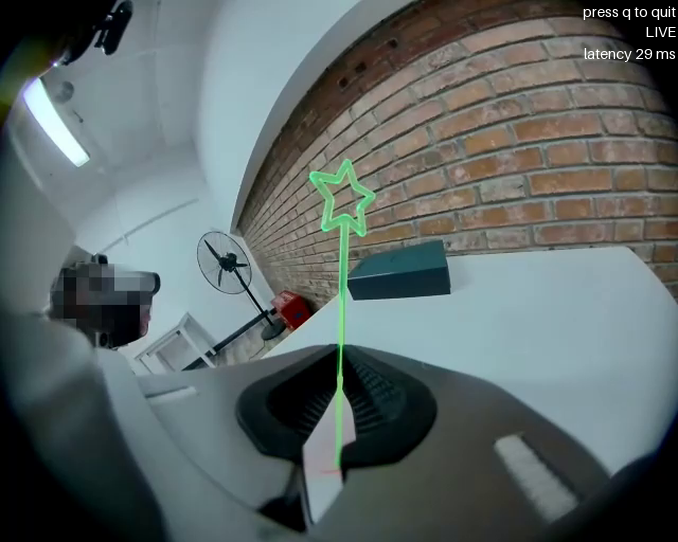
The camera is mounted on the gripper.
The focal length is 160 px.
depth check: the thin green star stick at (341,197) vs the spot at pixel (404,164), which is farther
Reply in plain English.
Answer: My answer is the thin green star stick at (341,197).
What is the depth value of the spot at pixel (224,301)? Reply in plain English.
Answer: The depth is 2008 mm.
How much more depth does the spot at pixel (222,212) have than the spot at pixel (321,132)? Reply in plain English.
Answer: 1193 mm, approximately.
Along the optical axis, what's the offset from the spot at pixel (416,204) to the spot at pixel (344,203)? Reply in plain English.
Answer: It's 176 mm deeper.
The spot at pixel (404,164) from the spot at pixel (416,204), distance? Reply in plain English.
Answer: 118 mm
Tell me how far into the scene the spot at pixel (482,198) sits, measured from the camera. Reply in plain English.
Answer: 288 mm.
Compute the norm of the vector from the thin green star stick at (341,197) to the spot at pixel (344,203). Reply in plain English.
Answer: approx 28 mm
